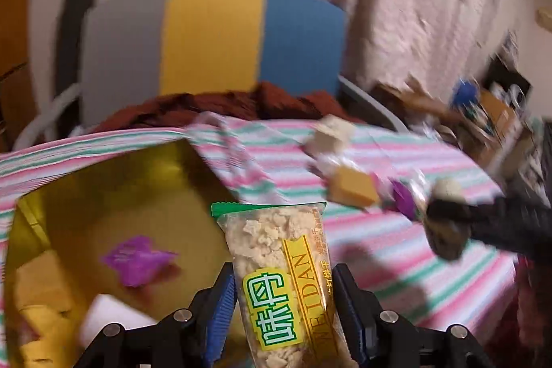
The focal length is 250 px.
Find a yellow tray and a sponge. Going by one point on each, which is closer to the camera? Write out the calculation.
Yellow tray: at (157, 192), depth ≈ 30.3 cm
Sponge: at (351, 187), depth ≈ 34.6 cm
Comparison: 30.3 < 34.6
Closer: yellow tray
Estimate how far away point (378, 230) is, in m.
0.335
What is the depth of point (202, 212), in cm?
29.4
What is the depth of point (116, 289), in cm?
19.6
